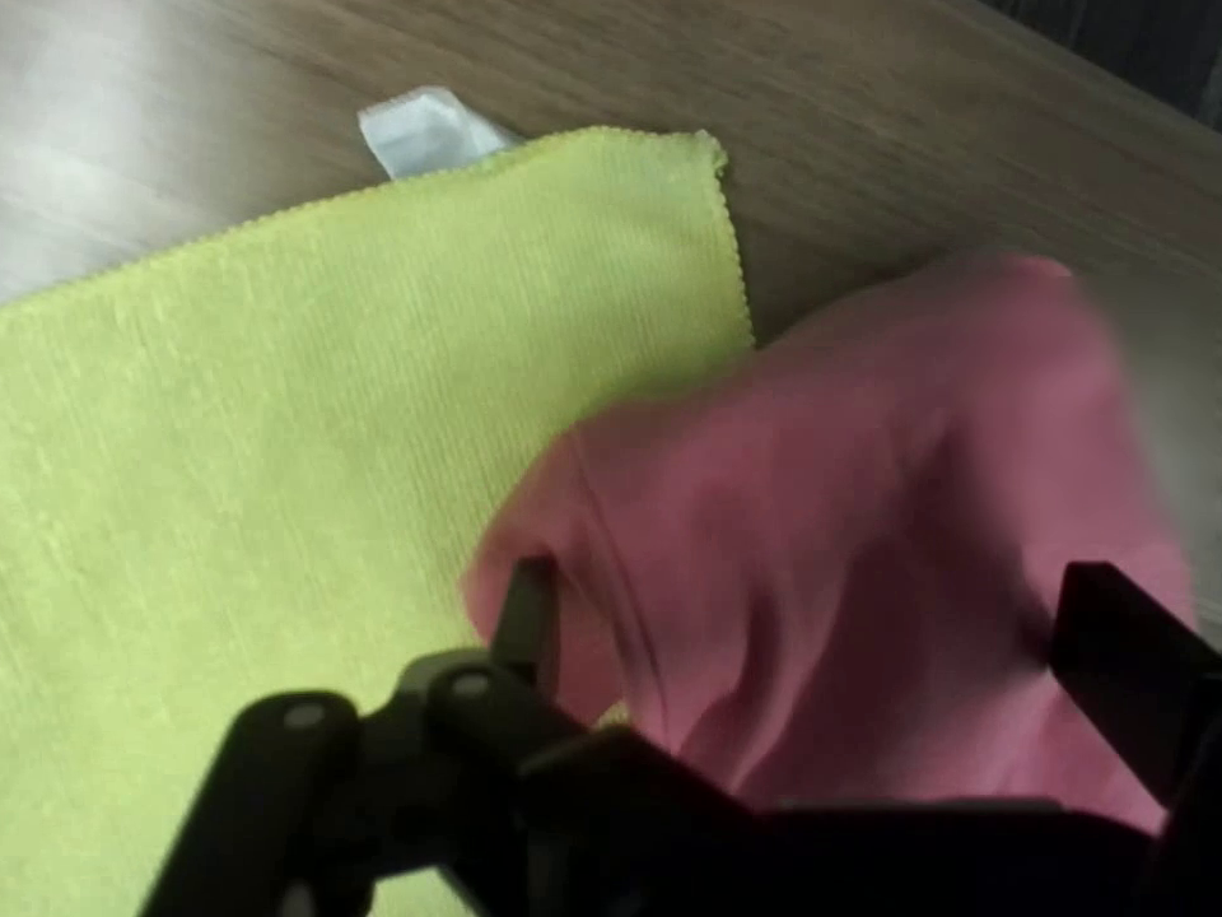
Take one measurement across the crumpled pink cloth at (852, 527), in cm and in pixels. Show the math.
Physical span ≈ 13.4 cm
Edges: (504, 506), (1180, 548)
Apparent span = √((1180 − 504)² + (548 − 506)²) = 677 px
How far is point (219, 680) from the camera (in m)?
0.186
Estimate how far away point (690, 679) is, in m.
0.157
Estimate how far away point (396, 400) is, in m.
0.187
